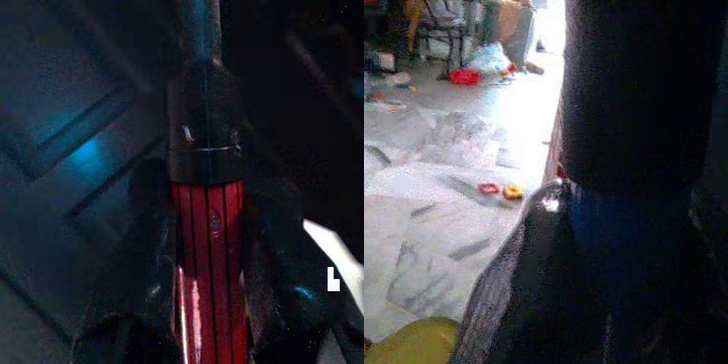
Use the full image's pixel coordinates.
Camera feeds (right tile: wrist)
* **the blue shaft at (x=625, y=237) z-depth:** 6.1 centimeters
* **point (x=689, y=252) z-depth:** 6.3 centimeters
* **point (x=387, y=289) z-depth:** 116.6 centimeters
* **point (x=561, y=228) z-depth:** 7.0 centimeters
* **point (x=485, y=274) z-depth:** 7.4 centimeters
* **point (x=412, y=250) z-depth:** 131.6 centimeters
